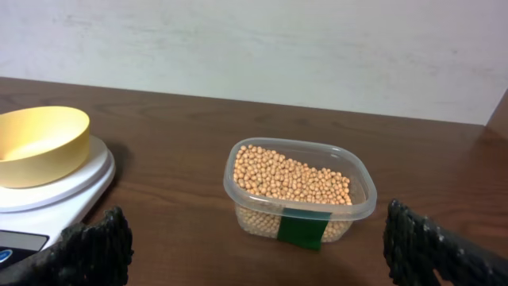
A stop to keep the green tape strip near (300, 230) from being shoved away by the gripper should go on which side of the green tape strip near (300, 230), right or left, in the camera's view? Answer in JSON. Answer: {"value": "right"}
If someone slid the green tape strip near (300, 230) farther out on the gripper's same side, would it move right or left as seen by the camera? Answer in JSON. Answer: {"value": "right"}
